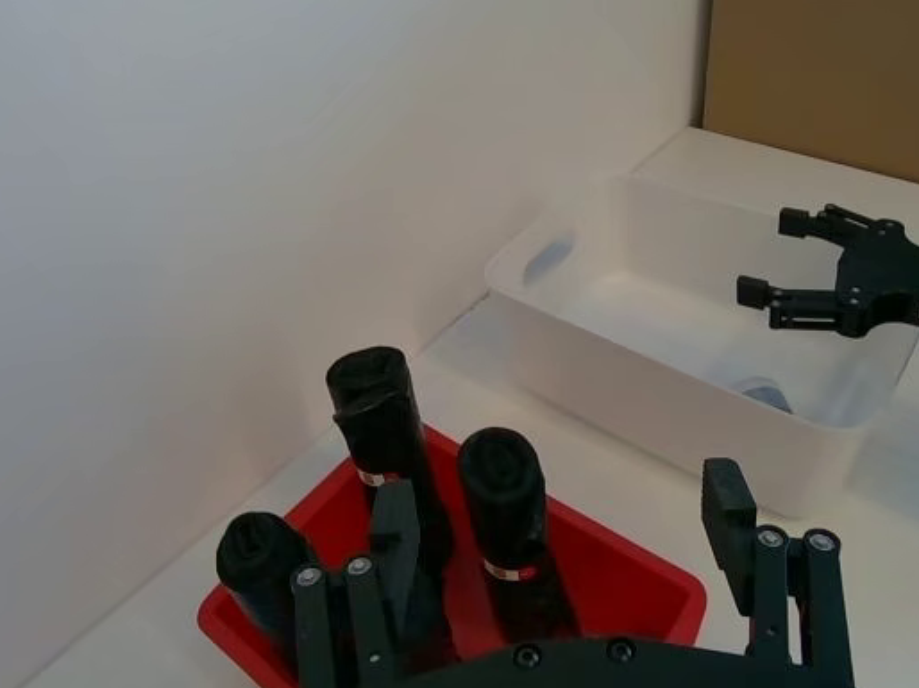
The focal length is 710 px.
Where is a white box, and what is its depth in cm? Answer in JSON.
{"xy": [676, 326], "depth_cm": 64.4}
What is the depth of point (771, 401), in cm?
55.3
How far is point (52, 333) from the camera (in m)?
0.389
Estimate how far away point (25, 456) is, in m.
0.398
